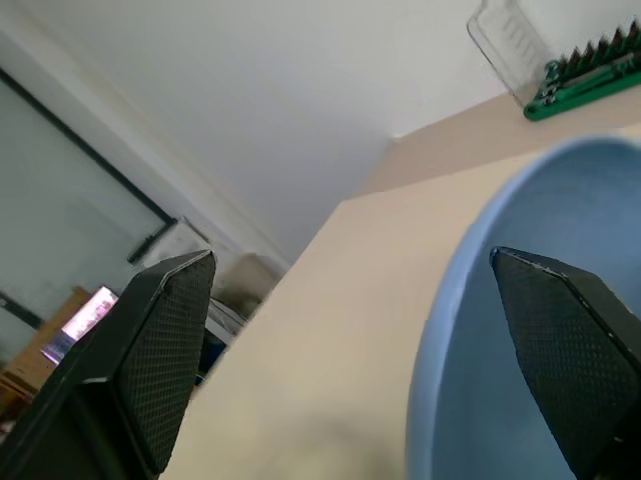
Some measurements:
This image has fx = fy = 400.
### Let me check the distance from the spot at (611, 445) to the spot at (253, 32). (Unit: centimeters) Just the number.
89.9

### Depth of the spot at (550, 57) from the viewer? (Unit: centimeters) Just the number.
56.9

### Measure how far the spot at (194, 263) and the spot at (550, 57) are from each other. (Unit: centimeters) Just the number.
66.5

